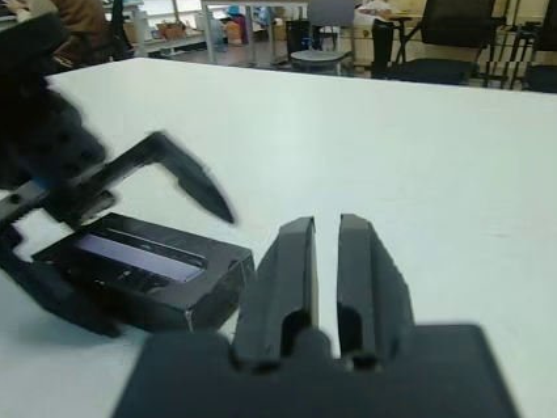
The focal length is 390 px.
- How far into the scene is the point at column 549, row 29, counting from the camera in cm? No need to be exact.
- Roughly 231 cm.
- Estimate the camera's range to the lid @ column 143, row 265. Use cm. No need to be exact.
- Roughly 21 cm.
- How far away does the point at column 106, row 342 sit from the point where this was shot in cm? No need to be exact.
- Roughly 20 cm.
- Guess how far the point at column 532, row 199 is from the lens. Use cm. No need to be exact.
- Roughly 27 cm.
